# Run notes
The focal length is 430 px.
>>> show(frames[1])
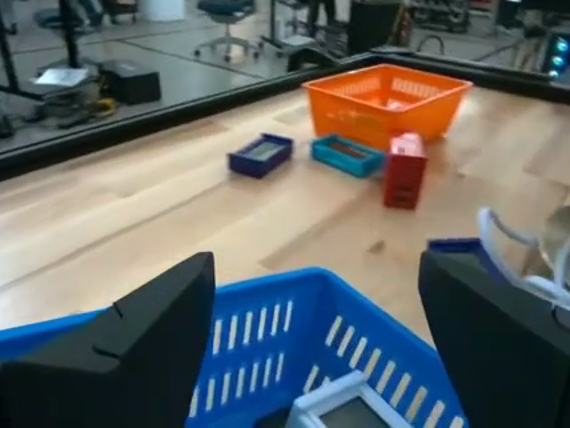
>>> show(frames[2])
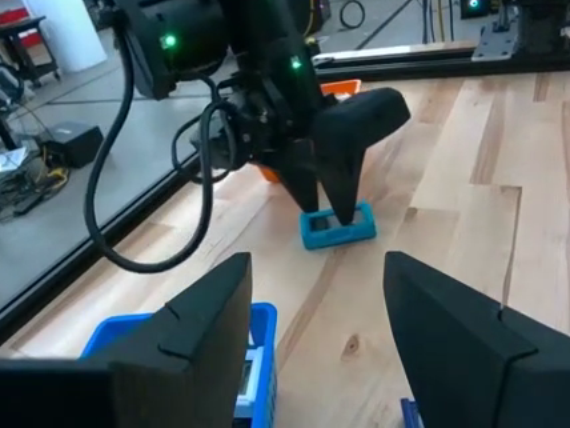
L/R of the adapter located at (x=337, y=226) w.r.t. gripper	right
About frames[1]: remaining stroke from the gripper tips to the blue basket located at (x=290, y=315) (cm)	5.5
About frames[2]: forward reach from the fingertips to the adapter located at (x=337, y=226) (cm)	24.0
